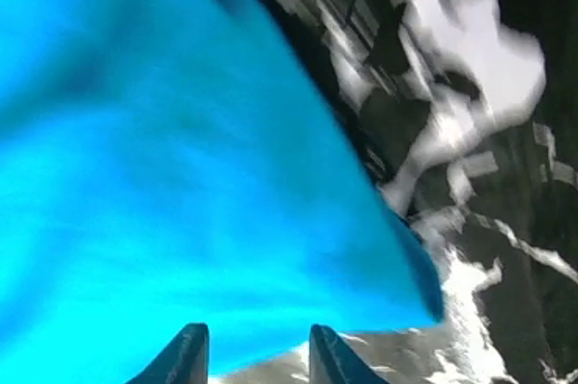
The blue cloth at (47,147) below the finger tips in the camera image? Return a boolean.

False.

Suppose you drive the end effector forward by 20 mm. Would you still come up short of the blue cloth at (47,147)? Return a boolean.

true

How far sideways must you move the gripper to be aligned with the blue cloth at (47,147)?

2.0 in to the left, roughly.

